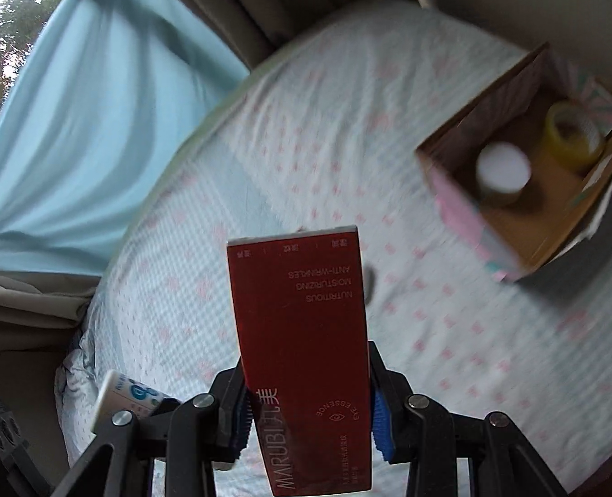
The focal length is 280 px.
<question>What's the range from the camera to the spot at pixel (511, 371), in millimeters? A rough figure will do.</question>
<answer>233 mm</answer>
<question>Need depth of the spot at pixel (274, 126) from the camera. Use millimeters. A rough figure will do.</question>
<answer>505 mm</answer>
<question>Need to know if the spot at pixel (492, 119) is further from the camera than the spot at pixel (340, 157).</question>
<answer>no</answer>
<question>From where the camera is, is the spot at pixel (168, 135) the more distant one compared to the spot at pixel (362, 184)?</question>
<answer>yes</answer>
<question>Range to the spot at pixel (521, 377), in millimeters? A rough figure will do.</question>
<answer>224 mm</answer>
